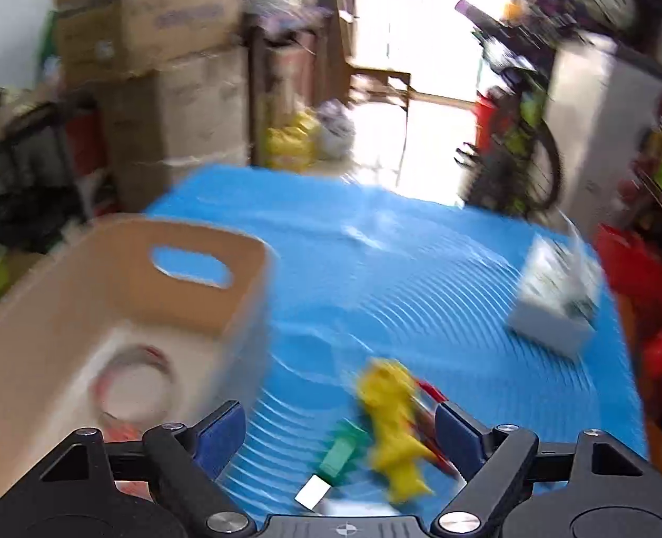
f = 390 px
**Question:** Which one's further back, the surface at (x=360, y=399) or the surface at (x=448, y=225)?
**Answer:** Farther: the surface at (x=448, y=225)

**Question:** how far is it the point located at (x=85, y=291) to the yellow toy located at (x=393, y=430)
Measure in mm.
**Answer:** It comes to 302 millimetres.

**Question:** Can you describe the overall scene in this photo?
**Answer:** A gripper is held over a table with a shiny blue cover, where a few small colorful items lie near an open container with a cut-out handle. The room behind is cluttered, with stacked cardboard boxes, a chair and a bicycle near a bright doorway. The picture is somewhat blurred.

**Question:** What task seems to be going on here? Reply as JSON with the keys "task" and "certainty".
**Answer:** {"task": "picking up small items from the table, possibly to put them in the open container", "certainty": "medium"}

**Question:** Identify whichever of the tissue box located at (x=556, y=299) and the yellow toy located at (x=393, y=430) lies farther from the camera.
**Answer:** The more distant is the tissue box.

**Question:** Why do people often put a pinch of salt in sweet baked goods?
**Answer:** A little salt balances the sweetness and brings out the other flavors.

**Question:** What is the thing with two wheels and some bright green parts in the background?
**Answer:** A bicycle

